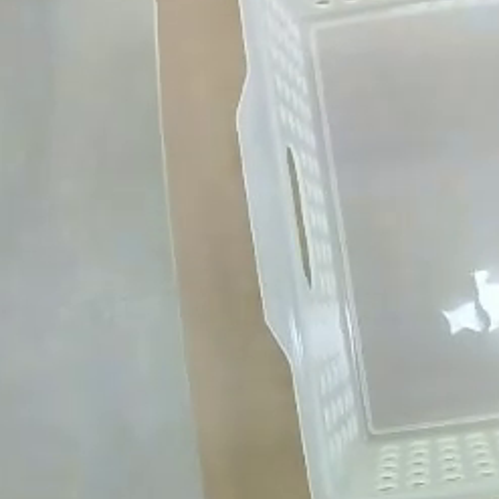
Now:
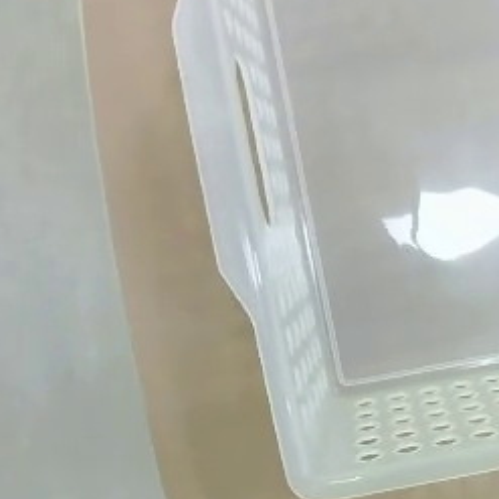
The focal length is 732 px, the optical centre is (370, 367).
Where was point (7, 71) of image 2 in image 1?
[81, 138]
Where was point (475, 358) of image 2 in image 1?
[491, 415]
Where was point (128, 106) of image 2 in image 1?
[197, 179]
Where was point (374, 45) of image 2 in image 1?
[411, 136]
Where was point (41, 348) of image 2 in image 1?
[99, 405]
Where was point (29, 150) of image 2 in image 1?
[99, 215]
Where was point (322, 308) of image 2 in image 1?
[357, 364]
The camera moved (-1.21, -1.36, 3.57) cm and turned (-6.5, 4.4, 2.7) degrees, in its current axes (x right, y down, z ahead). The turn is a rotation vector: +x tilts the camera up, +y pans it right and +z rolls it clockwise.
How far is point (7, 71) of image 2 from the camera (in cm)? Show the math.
Same point in image 1: (81, 138)
Lens distortion: too large to triangulate
Depth ≈ 100.7 cm
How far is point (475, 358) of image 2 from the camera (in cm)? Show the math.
Same point in image 1: (491, 415)
Lens distortion: small
With the camera's turn undone = (491, 415) rotated by (6.5, -4.4, -2.7) degrees = (434, 327)
Disparity in x = 434 - 475 = -41 px
Pixels from centre = 434 - 370 = 64 px
Depth = (focal length * move right - pixels from centre * move ahead) / disparity = (732 * (-1.21) - 64 * 3.57) / (-41) = (-885.72 - 228.48) / (-41) = -1114.2 / (-41) = 27.2 cm
